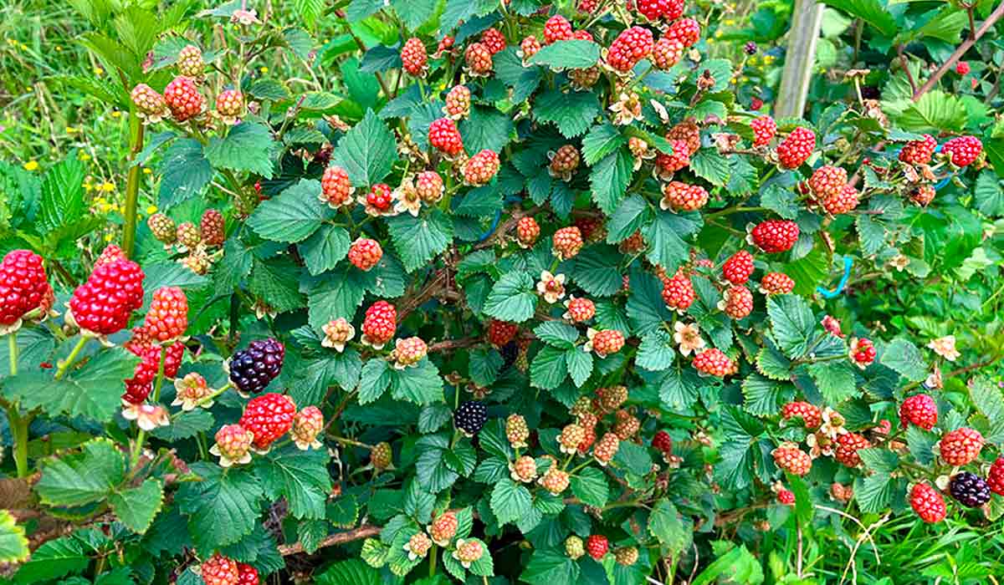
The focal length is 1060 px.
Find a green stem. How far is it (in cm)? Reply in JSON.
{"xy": [16, 416], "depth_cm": 36.0}
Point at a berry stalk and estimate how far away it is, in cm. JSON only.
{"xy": [156, 399], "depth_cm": 37.6}
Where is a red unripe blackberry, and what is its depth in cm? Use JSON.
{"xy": [107, 297], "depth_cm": 33.2}
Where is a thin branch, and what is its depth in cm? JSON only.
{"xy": [333, 540], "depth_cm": 50.4}
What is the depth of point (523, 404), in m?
0.539
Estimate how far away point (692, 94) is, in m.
0.465
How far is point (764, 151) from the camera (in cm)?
48.2
